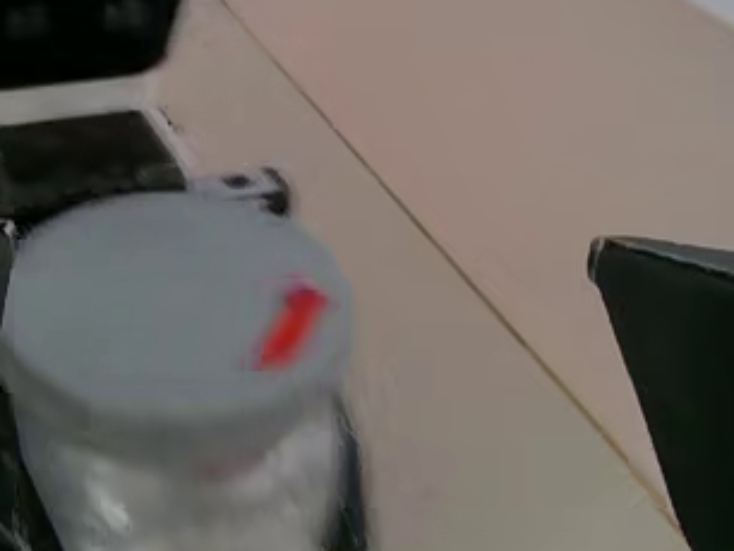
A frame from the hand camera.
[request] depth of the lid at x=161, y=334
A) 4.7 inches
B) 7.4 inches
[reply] A) 4.7 inches
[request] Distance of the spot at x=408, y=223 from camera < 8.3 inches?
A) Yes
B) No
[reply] B) No
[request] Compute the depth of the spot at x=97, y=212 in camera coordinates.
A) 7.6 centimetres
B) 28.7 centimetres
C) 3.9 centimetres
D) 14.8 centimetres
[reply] D) 14.8 centimetres
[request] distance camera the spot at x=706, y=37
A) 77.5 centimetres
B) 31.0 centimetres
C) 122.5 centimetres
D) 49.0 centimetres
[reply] A) 77.5 centimetres
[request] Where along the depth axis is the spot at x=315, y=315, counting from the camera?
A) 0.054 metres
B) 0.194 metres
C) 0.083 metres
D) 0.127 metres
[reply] D) 0.127 metres
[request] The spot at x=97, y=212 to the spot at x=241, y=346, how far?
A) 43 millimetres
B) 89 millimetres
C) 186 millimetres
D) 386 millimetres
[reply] A) 43 millimetres
